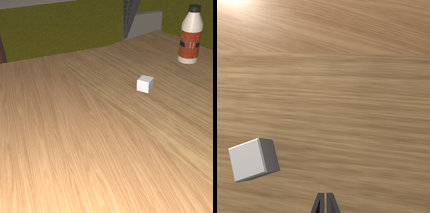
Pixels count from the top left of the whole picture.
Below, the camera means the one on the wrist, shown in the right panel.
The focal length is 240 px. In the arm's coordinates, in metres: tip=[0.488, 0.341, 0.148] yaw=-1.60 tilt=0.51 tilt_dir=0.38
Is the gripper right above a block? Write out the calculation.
Block: pixel (253, 159)
Going straight down, the gripper lands at: (350, 178)
Gap right in the image: about -0.075 m
Gap up in the image: about 0.016 m
Image right, in the arm's axes = (cos(yaw), sin(yaw)) = (cos(-1.60), sin(-1.60)) = (-0.029, -1.000)
Image up, in the arm's axes = (-sin(yaw), cos(yaw)) = (1.000, -0.029)
Move = gap right * image right + gap up * image up = -0.075 * (-0.029, -1.000) + 0.016 * (1.000, -0.029) = (0.018, 0.075) m
New position = tip + move = (0.488, 0.341) + (0.018, 0.075) = (0.506, 0.416) m
Length of the move = sqrt(0.018^2 + 0.075^2) = 0.077 m
Lined up (within 0.02 m)? 0.077 >= 0.02, so no
